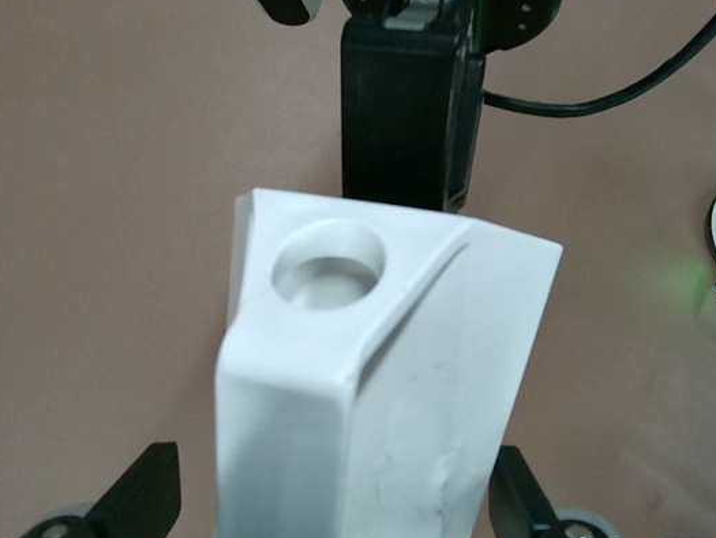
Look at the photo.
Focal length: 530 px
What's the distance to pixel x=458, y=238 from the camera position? 0.120 m, roughly.
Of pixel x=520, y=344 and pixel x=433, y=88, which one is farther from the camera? Pixel x=433, y=88, I'd say.
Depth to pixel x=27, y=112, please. Depth: 0.545 m.
